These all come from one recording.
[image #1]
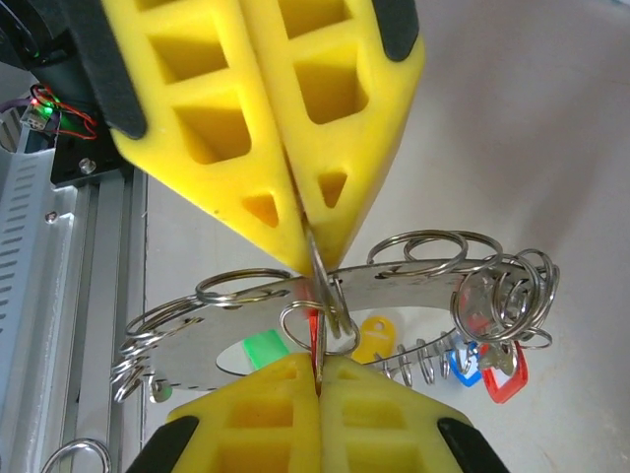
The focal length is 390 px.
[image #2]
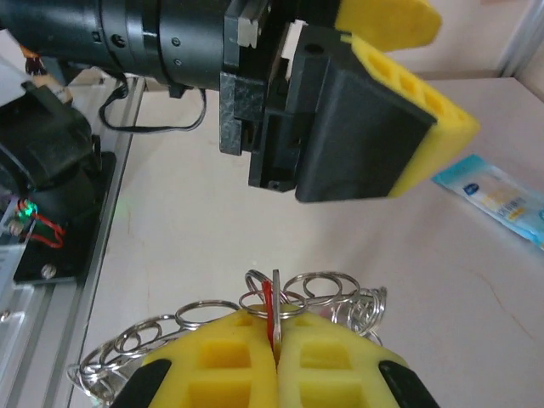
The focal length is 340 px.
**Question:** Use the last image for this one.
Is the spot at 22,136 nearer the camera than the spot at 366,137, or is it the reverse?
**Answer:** The spot at 366,137

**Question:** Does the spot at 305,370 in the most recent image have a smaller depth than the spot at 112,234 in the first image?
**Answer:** Yes

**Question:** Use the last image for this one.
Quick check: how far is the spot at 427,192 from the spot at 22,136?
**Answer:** 17.7 inches

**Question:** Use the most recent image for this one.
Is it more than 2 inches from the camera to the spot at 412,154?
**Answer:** Yes

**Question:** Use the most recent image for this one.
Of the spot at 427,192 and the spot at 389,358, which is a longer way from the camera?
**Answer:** The spot at 427,192

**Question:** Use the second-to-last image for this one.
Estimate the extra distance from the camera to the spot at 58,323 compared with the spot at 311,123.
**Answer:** 8.1 inches

